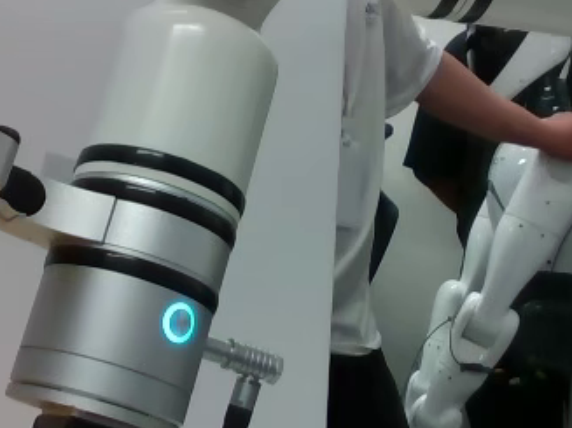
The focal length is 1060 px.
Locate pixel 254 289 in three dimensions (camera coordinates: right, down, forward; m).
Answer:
(-0.023, 0.055, 0.780)

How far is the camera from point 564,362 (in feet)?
6.31

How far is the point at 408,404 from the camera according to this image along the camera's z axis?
1.99 meters

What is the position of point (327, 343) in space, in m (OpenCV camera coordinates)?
(0.031, 0.096, 0.783)

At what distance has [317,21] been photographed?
0.78 meters

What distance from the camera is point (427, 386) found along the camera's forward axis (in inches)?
76.35

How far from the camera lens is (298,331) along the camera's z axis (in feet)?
2.56

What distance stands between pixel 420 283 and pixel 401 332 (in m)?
0.12

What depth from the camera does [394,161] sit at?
2499 millimetres

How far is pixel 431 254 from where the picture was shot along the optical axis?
8.201 ft

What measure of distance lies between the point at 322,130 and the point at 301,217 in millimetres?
65

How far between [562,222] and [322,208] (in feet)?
3.81

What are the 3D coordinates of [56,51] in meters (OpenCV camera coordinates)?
(-0.169, -0.120, 0.786)

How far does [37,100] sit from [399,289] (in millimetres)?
1793

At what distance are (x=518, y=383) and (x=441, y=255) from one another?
418 millimetres

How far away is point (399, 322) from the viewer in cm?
250.3

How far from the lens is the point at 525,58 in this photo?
2022 mm
